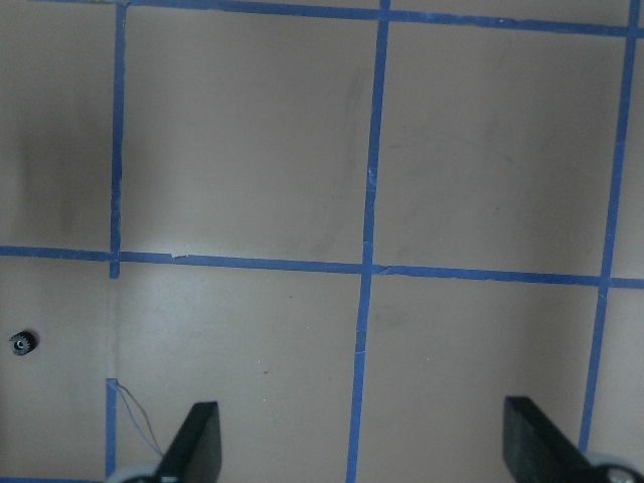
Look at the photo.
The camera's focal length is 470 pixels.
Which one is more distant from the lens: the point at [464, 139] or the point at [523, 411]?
The point at [464, 139]
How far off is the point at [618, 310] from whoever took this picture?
471 millimeters
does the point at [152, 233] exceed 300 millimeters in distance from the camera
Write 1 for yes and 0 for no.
1
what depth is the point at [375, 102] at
444 millimeters
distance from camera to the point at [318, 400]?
475 millimeters
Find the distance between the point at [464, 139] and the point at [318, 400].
297 millimeters
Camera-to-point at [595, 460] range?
488 millimeters
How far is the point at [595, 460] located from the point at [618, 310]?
161 millimeters
